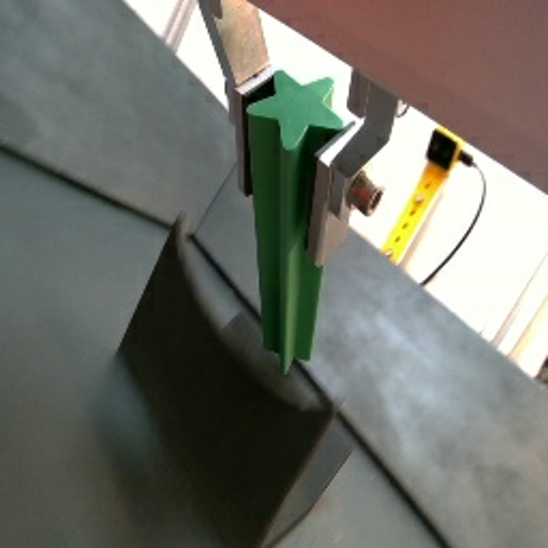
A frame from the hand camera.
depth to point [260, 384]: 6.0 inches
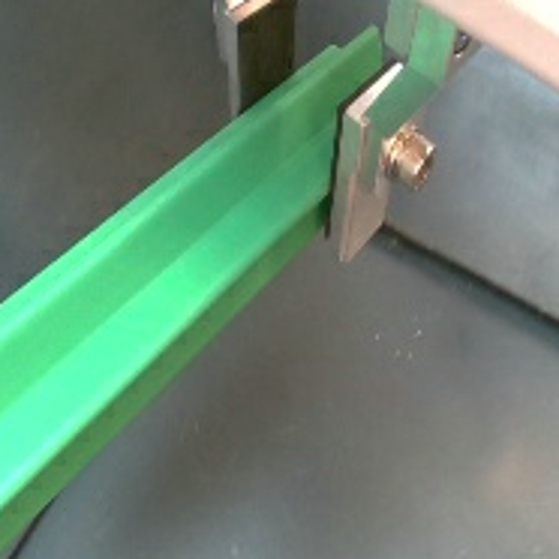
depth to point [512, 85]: 10.7 inches
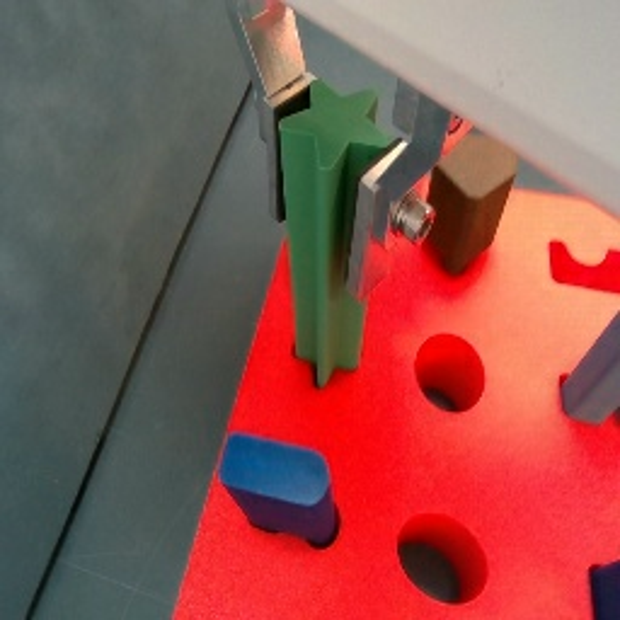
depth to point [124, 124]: 12.1 inches
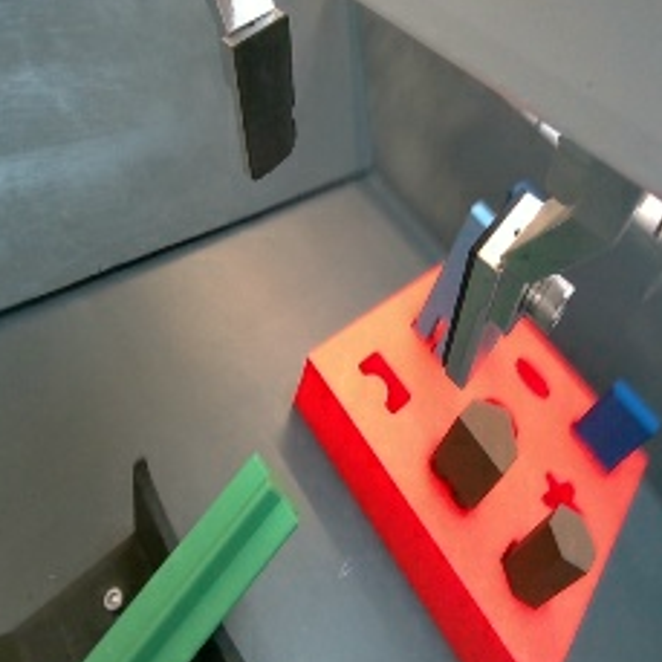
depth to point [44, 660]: 9.6 inches
